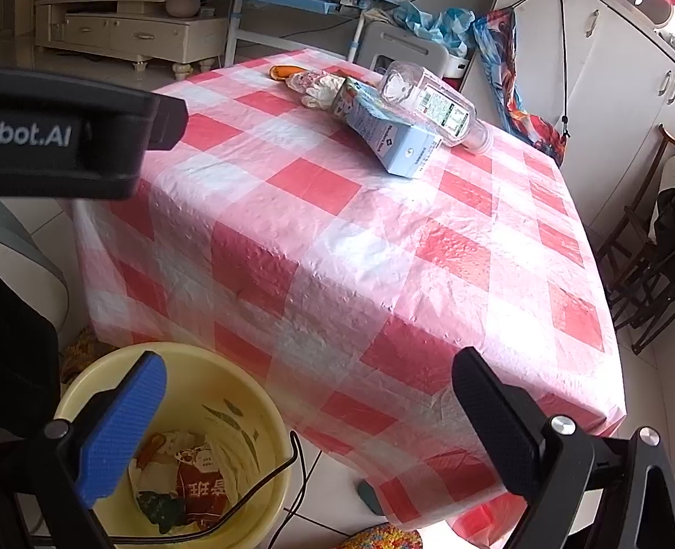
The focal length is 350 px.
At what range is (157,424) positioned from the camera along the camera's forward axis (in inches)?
16.73

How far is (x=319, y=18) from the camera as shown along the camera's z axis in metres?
1.28

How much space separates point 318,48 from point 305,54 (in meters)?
0.92

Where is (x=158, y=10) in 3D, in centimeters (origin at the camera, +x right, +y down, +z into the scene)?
(-84.8, -128.4, 119.4)

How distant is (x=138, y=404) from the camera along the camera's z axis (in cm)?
8.4

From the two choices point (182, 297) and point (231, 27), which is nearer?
point (182, 297)

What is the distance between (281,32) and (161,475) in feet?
5.62

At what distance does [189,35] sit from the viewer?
1201mm

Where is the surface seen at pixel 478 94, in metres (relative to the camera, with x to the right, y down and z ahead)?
(0.541, -0.660, 1.127)

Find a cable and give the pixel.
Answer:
(251,490)

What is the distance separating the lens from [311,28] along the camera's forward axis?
1.32 meters

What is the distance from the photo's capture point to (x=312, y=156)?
0.924 feet

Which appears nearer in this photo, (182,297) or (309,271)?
(309,271)

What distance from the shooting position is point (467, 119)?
334 mm

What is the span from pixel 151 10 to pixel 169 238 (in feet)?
5.77

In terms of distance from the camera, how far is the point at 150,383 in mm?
91

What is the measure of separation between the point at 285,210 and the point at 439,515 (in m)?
0.33

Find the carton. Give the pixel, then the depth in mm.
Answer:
(386, 128), 266 mm

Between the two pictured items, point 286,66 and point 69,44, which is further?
point 69,44

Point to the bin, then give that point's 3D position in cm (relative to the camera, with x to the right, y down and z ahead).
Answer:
[171, 450], at (-23.5, 26.2, 42.9)
